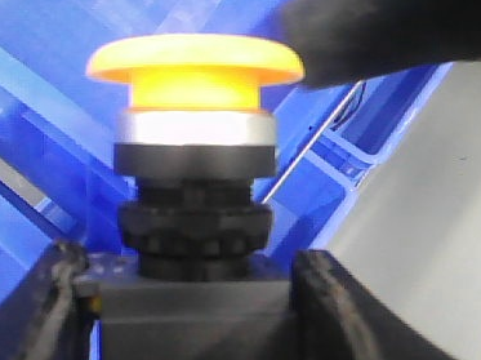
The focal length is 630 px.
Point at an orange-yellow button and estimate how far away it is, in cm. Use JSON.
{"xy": [174, 71], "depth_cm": 11.0}
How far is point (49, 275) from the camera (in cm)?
11.1
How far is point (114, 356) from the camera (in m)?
0.11
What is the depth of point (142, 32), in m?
0.51
